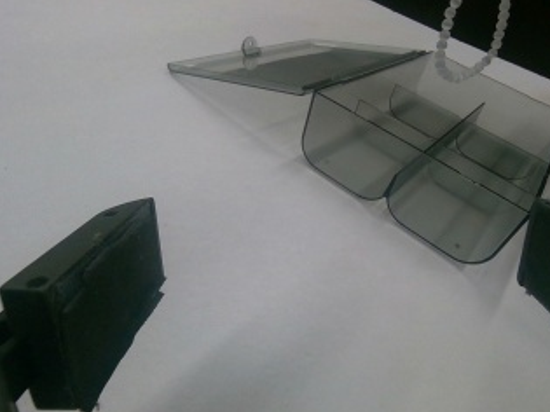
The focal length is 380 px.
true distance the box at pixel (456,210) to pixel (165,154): 155 millimeters
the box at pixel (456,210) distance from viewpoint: 181 millimeters
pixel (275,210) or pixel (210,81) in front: Pixel (275,210)
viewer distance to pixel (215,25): 392 millimeters
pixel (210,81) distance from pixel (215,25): 134 millimeters
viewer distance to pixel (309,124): 214 millimeters
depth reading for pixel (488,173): 262 millimeters
